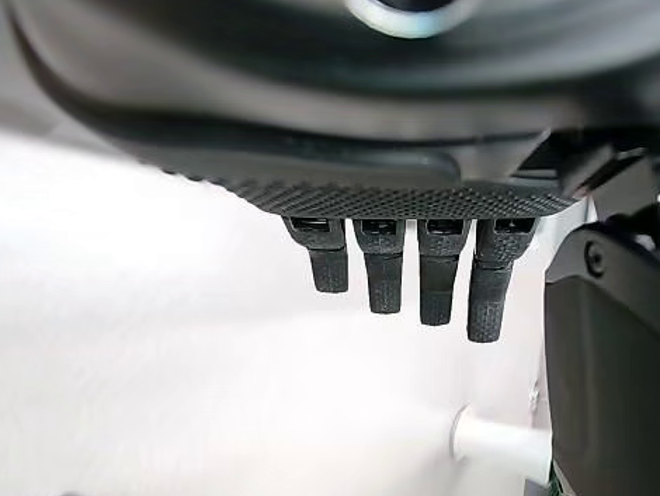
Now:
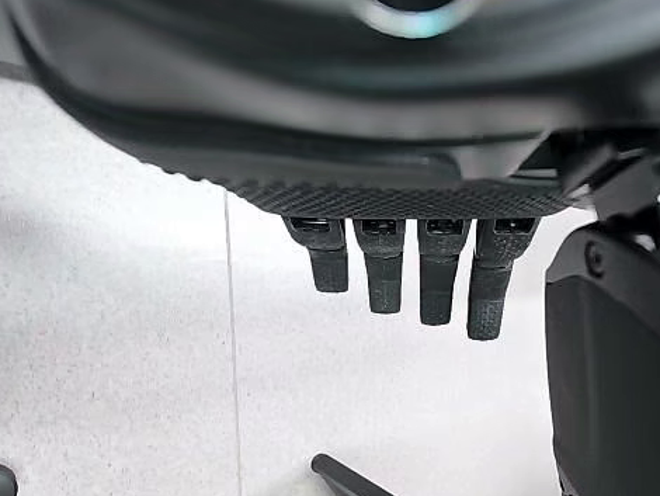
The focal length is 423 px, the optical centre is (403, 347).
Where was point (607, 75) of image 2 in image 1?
on the gripper
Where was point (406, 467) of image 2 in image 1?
[198, 495]
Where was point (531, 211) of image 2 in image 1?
on the gripper
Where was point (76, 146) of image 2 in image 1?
out of view
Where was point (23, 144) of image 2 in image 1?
out of view
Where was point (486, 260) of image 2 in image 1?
on the gripper
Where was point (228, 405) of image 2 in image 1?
out of view
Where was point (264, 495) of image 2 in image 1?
out of view
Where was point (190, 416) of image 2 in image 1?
out of view
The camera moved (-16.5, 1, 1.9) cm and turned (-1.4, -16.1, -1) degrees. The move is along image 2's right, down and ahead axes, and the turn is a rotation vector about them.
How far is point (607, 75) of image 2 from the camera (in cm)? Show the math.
In image 1: it moves with the camera, so can't triangulate
Depth by eye ~ 4.2 cm
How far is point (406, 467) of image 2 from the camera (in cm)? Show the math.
In image 1: (198, 495)
Lens distortion: small
Without the rotation = (198, 495) rotated by (1.4, 16.1, 1) degrees = (329, 469)
Disparity in x = 329 - 406 = -77 px
Pixels from centre = 329 - 403 = -74 px
Depth = (focal length * move right - pixels from centre * move ahead) / disparity = (423 * (-16.5) - (-74) * 1.9) / (-77) = (-6979.5 - (-140.6)) / (-77) = -6838.9 / (-77) = 88.8 cm
